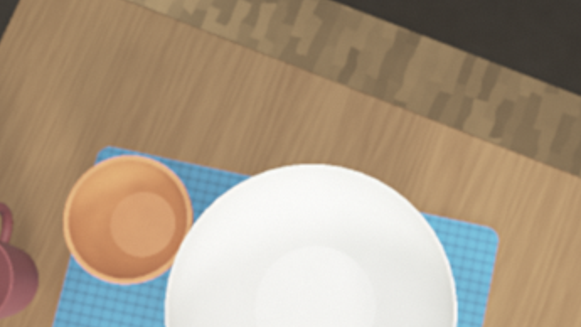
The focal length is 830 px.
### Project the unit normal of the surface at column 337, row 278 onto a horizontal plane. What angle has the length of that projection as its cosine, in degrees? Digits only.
90

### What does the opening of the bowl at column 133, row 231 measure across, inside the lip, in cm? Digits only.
10.7

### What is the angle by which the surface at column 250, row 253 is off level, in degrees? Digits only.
45

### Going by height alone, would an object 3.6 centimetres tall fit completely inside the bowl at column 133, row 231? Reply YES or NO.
YES

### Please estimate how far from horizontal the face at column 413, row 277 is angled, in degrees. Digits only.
53

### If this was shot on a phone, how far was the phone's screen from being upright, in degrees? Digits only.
80

